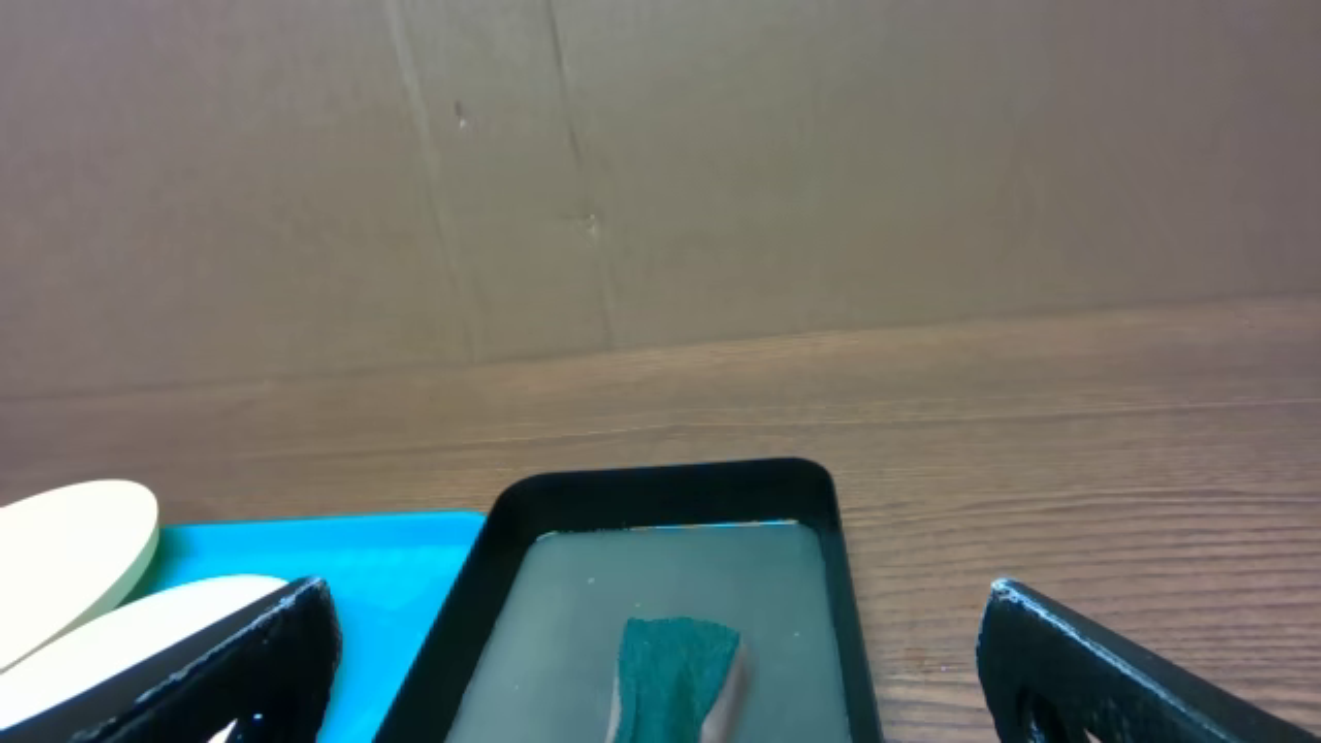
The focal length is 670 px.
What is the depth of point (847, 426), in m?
0.47
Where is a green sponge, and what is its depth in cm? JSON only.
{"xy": [682, 653], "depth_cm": 27.8}
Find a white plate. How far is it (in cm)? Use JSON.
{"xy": [75, 529], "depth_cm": 45.7}
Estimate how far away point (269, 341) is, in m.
0.71
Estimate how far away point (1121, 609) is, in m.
0.30
